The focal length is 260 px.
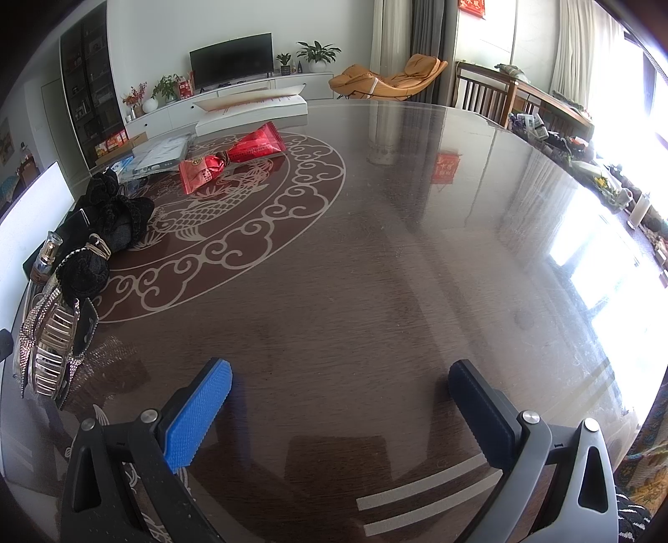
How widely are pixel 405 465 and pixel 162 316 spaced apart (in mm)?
157

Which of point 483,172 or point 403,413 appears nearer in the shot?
point 403,413

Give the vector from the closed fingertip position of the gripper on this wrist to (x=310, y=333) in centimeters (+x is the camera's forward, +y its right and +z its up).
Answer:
(0.0, -1.5, 1.3)

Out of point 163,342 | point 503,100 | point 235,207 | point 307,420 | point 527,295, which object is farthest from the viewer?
point 503,100

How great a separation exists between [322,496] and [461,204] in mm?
238

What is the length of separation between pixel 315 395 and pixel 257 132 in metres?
0.274

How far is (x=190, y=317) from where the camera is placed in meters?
0.134

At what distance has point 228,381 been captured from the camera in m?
0.109

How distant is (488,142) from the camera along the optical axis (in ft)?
1.150

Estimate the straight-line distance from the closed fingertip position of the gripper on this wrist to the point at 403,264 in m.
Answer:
0.072

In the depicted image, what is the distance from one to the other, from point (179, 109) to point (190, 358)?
307.0 cm

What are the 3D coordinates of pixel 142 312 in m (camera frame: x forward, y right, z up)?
(0.135, -0.131, -0.017)

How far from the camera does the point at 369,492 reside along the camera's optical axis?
8.2 centimetres

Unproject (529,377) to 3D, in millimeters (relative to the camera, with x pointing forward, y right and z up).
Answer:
(109, 107, -51)

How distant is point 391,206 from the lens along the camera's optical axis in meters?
0.199

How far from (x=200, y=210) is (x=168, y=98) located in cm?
308.8

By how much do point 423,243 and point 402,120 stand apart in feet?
1.102

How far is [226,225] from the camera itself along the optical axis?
0.609ft

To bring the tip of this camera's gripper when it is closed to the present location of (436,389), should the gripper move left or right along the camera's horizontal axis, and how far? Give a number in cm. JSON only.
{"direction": "right", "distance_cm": 4.6}

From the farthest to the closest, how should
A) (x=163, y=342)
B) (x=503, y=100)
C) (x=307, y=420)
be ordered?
(x=503, y=100)
(x=163, y=342)
(x=307, y=420)

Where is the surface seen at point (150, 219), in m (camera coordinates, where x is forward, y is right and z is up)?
(0.199, -0.188, 0.067)

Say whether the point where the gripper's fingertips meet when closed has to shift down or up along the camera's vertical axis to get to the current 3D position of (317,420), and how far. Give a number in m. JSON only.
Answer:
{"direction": "down", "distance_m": 0.022}

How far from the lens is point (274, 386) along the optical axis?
112 millimetres

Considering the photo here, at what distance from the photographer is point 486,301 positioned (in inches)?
5.56

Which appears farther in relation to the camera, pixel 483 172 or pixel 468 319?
pixel 483 172

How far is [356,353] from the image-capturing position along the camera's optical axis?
0.403 ft

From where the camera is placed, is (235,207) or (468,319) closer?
(468,319)
